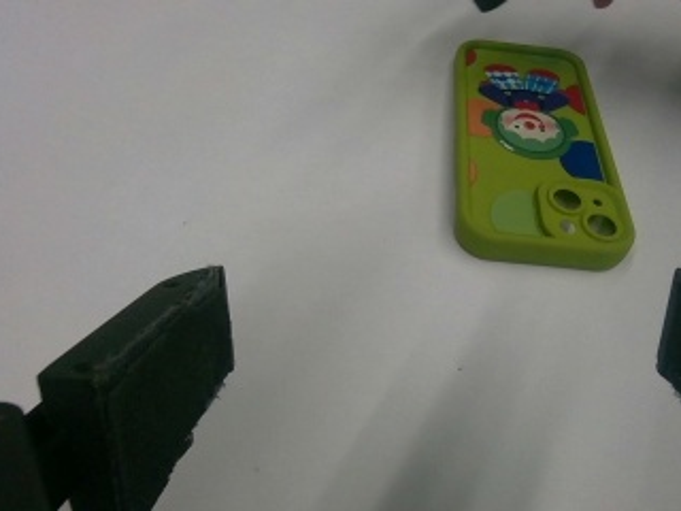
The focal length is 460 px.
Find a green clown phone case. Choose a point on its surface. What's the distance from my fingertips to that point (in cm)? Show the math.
Where the fingertips would meet: at (443, 286), depth ~ 11.4 cm
Green clown phone case: at (543, 211), depth ~ 19.5 cm
Forward = object depth - fingertip depth = 19.5 - 11.4 = 8.1 cm
Right of the fingertips ~ 4.9 cm
Down from the fingertips ~ -2.6 cm
Straight-line distance = sqrt(forward**2 + right**2 + down**2) = sqrt(8.1**2 + 4.9**2 + (-2.6)**2) = 9.8 cm
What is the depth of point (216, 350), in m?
0.086
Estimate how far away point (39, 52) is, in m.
0.251
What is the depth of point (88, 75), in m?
0.244
